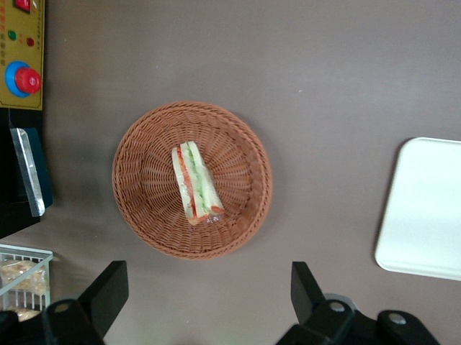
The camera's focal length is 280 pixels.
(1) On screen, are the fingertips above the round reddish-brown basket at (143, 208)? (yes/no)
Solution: No.
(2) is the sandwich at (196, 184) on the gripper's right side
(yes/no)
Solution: No.
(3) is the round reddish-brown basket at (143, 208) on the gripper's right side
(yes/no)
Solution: No.
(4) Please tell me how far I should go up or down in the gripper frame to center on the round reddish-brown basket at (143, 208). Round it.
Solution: 0.08 m down.
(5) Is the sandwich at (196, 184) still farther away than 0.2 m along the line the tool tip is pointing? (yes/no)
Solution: Yes.
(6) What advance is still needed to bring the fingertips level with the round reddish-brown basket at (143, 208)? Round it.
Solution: 0.38 m.
